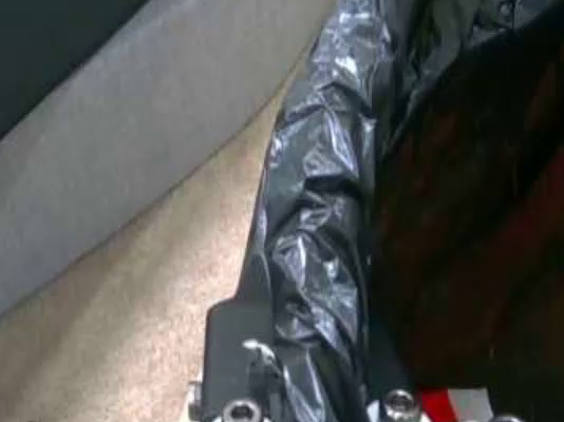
- the point at (31, 63) observed depth: 41.2 cm.
- range to the point at (135, 395): 42.9 cm.
- camera-nearest of the point at (189, 22) and the point at (318, 2): The point at (189, 22).
- farther target (the point at (86, 65), the point at (560, 41)): The point at (86, 65).
